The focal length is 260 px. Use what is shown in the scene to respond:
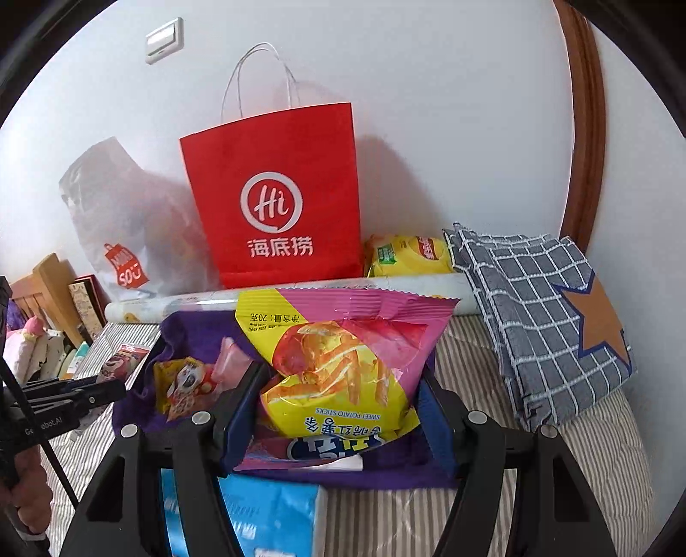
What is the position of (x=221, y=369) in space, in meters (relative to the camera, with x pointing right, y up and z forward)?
(-0.114, -0.070, 0.232)

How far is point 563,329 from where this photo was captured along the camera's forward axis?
0.25m

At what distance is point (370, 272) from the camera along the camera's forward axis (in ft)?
1.24

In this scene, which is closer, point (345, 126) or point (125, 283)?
point (345, 126)

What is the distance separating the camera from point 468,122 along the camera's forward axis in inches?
12.87

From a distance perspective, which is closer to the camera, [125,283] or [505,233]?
[125,283]

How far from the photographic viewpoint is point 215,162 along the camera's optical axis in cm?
27.6

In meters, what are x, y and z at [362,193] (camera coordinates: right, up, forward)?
(0.040, 0.177, 0.424)

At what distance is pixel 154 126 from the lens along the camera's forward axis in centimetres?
32.9

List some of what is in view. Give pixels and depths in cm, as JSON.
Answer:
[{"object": "red paper bag", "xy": [275, 197], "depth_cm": 30.8}, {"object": "blue box", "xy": [266, 510], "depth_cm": 12.8}, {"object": "yellow chip bag", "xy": [407, 255], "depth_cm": 39.1}]

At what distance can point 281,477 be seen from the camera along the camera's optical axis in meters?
0.16

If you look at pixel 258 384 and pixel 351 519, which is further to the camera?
pixel 351 519

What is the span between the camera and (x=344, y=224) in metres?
0.32

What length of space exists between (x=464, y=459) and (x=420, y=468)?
0.14 meters

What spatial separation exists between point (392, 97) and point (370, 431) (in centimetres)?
43.5

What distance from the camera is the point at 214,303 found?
1.119 feet

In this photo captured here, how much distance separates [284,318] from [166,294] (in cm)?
36.6

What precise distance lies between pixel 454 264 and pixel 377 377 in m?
0.34
